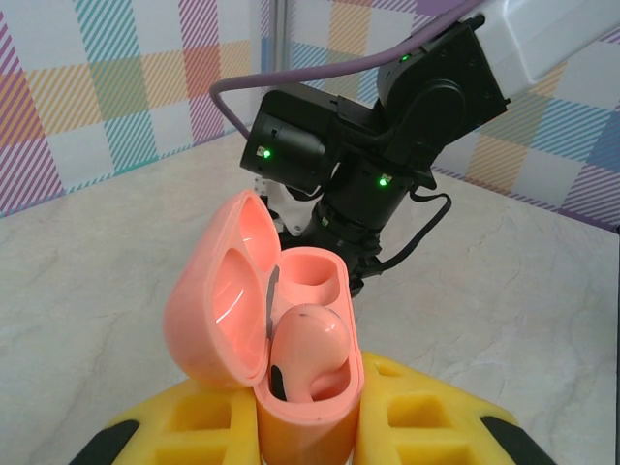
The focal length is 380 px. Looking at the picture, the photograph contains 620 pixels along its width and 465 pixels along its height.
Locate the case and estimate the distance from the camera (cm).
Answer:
(305, 412), 6.3 cm

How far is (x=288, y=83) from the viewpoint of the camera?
251 millimetres

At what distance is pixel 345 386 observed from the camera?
0.231ft

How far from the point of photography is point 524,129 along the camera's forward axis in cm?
66.0

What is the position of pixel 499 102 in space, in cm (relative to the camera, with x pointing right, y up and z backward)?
(11.7, 7.9, -22.6)

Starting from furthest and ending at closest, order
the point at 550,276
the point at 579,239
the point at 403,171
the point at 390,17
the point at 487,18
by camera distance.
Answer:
1. the point at 390,17
2. the point at 579,239
3. the point at 550,276
4. the point at 403,171
5. the point at 487,18

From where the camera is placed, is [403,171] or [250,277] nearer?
[250,277]

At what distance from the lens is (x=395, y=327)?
40.4 cm

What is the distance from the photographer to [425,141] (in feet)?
0.766

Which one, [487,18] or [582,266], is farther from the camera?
[582,266]

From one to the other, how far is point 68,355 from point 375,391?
1.217 ft

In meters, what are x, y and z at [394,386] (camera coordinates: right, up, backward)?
(0.017, -0.028, -0.069)

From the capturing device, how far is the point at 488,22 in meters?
0.207

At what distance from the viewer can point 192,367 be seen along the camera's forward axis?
6.0cm

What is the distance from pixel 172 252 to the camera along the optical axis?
0.475 m

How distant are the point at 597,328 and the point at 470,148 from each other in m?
0.407

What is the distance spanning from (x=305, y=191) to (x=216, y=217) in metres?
0.195

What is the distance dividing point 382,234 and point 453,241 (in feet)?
0.342
